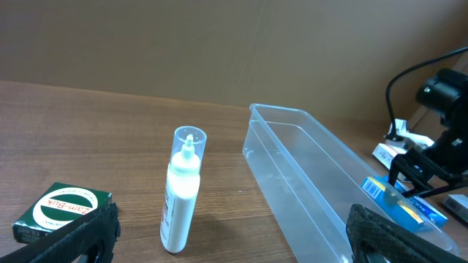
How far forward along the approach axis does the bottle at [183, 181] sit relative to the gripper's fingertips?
0.102 m
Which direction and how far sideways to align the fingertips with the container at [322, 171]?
Right by 0.160 m
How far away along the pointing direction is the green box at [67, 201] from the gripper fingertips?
0.123 m
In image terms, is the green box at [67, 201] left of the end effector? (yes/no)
Yes
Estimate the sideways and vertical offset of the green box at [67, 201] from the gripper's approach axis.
Left by 0.180 m; down by 0.106 m
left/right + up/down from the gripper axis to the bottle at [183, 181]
Left by 0.046 m; down by 0.063 m
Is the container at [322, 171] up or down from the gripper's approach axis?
Down
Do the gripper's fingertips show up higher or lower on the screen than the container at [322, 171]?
Lower
